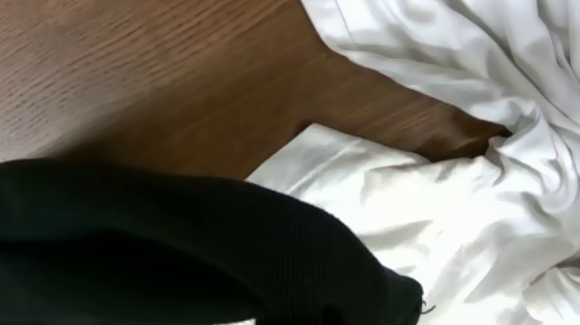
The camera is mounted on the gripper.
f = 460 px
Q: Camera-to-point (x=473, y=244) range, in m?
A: It's about 0.248 meters away.
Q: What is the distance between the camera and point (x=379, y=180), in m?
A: Its depth is about 0.239 meters.
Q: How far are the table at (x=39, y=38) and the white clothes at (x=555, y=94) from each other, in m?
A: I get 0.262 meters.
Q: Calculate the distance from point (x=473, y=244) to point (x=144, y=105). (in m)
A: They're about 0.195 meters apart.
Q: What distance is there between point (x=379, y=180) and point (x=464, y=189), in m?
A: approx 0.044 meters
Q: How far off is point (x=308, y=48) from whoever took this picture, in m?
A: Point (x=308, y=48) sits about 0.234 meters away.
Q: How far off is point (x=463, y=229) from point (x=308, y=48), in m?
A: Looks like 0.129 meters.
